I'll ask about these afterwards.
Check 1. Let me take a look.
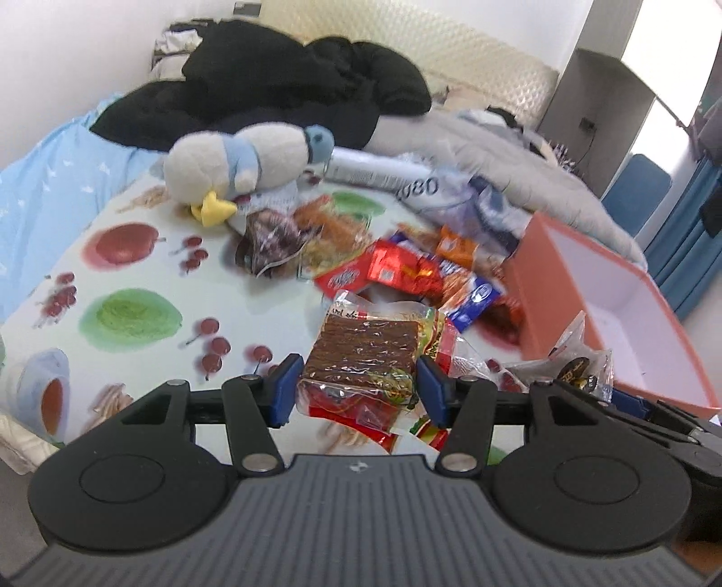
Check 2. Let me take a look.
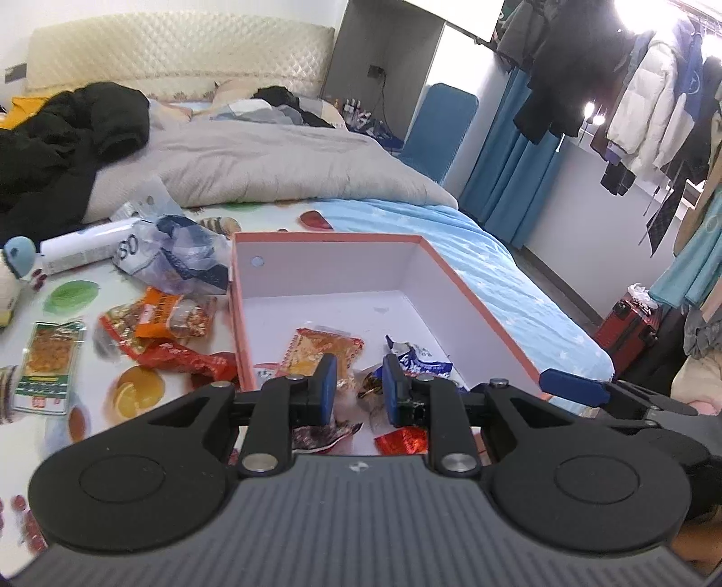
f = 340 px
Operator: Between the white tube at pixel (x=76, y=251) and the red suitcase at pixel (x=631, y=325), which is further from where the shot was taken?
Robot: the red suitcase
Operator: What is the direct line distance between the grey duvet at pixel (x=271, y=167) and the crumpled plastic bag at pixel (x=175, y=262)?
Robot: 415 mm
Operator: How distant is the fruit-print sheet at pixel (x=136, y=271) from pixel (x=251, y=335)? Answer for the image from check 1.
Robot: 157 mm
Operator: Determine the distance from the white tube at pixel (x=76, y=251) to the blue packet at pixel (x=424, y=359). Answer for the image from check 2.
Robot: 565 mm
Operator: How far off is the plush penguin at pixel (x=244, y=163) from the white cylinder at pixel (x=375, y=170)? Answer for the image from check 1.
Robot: 260 mm
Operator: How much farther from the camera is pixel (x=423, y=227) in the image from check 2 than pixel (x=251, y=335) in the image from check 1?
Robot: 527 mm
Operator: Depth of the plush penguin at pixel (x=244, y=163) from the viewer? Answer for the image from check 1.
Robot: 385 mm
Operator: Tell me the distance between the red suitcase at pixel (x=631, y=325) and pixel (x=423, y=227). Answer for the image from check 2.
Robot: 1194 mm
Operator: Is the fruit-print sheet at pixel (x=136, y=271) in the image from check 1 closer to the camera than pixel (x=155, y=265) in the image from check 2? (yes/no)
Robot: yes
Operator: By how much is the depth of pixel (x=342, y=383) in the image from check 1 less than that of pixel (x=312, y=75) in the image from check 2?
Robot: 1572 mm
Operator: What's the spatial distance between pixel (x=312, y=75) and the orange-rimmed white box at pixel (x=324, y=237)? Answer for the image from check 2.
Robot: 1711 mm
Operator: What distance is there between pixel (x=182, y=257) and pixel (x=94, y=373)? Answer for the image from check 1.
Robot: 176 mm
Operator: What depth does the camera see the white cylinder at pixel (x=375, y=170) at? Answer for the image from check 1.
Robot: 574 mm
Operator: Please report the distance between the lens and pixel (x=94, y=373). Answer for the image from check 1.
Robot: 211 mm
